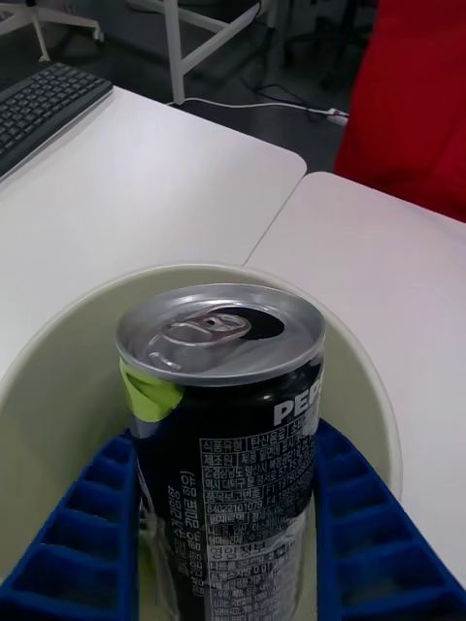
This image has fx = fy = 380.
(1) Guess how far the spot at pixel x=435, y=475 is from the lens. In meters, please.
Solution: roughly 0.391m
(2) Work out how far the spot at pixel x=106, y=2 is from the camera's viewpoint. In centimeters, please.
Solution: roughly 249.1cm
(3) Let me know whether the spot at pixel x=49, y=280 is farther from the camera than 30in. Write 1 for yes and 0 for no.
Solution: 0
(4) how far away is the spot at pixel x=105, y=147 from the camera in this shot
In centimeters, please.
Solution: roughly 63.3cm
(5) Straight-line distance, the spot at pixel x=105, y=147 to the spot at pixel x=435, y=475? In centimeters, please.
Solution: roughly 65.9cm
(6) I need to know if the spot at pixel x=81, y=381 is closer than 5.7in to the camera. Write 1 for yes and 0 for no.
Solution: 0
